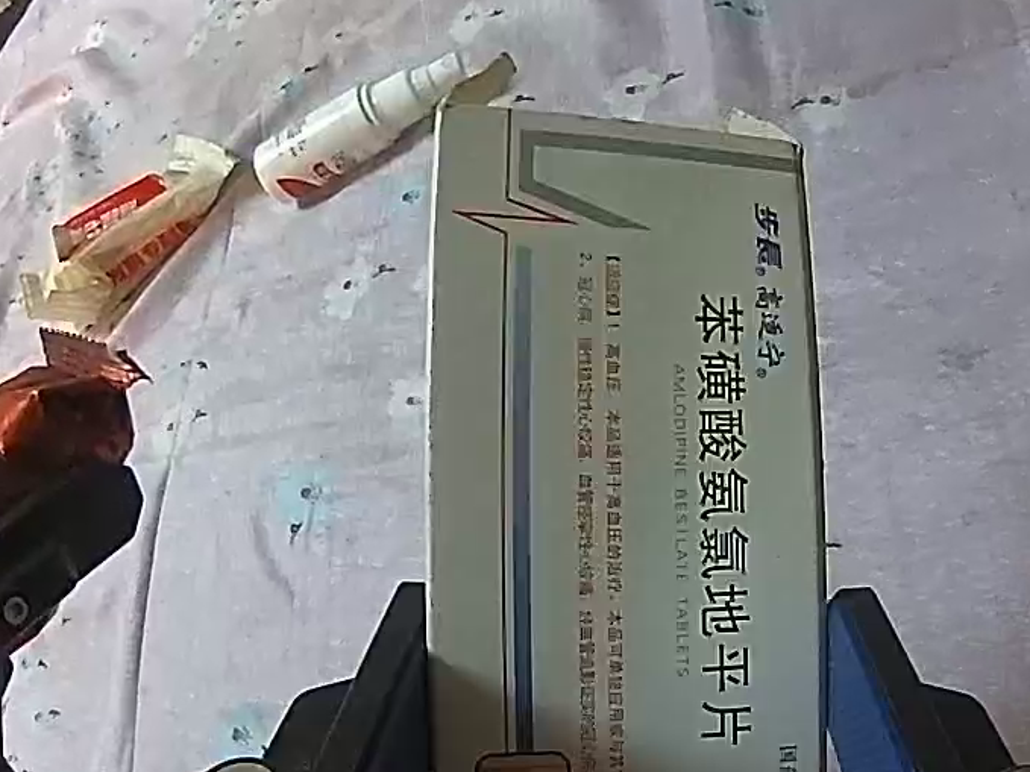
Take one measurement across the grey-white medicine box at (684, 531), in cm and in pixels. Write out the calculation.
Real size ≈ 4.6 cm
Endpoints: (427, 531), (824, 531)
Size in pixels = 824 − 427 = 397 px
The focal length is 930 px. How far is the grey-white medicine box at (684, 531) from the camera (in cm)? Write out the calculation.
Distance from the camera = focal length × real size / size in pixels = 930 × 4.6 / 397 = 10.8 cm
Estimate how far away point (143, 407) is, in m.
0.35
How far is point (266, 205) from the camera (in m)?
0.38
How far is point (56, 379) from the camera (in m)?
0.15
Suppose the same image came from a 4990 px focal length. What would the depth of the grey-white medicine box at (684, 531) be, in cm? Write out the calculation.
Distance from the camera = focal length × real size / size in pixels = 4990 × 4.6 / 397 = 57.8 cm
